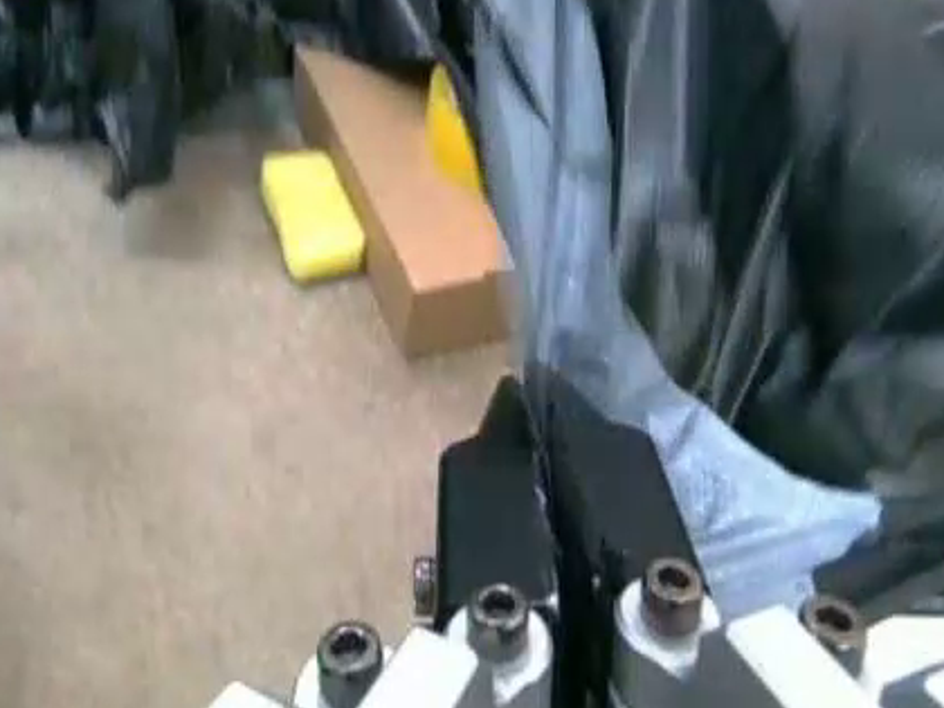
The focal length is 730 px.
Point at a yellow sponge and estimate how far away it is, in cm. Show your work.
Pixel: (313, 221)
Edges: (273, 227), (350, 200)
Apparent span = √((350 − 273)² + (227 − 200)²) = 82 px
True span ≈ 7.0 cm
Distance from the camera = focal length × true span ÷ apparent span = 730 × 7.0 ÷ 82 = 62.3 cm
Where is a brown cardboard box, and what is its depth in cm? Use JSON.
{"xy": [407, 201], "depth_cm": 64.2}
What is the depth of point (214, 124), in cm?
72.1
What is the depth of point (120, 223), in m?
0.621
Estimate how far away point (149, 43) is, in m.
0.568
